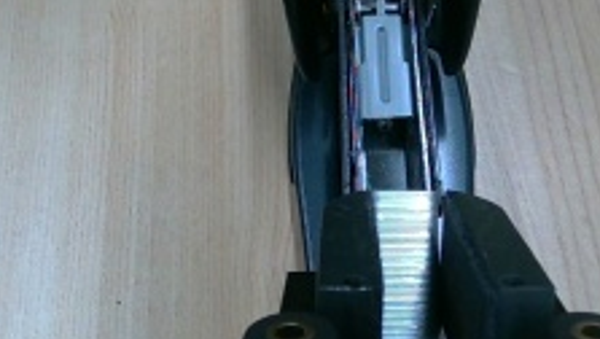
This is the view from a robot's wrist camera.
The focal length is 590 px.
Euclidean the spot at x=149, y=321–the staple strip located at x=407, y=286 - 9.4 centimetres
range to the staple strip located at x=407, y=286 - 9.6 centimetres
the spot at x=63, y=302 to the spot at x=531, y=87 dist - 15.4 centimetres
depth of the spot at x=531, y=87 - 18.1 centimetres
Euclidean the spot at x=170, y=216–the spot at x=28, y=119 - 5.9 centimetres
front-most of the spot at x=149, y=321, the spot at x=28, y=119 - the spot at x=149, y=321
